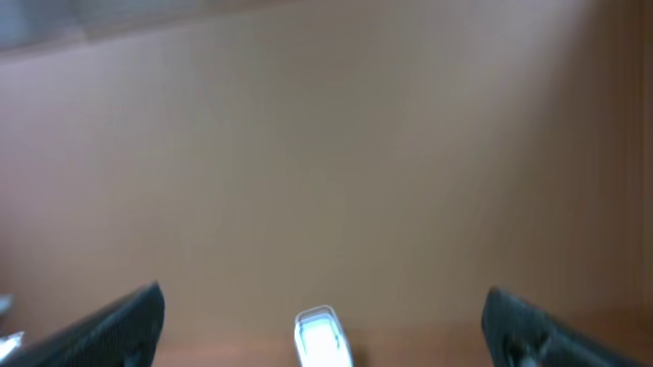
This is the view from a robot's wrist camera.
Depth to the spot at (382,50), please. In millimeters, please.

598 mm

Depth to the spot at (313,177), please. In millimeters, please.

674 mm

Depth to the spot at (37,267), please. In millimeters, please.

801 mm

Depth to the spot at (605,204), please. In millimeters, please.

617 mm

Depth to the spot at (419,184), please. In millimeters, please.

651 mm

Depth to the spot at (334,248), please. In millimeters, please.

703 mm

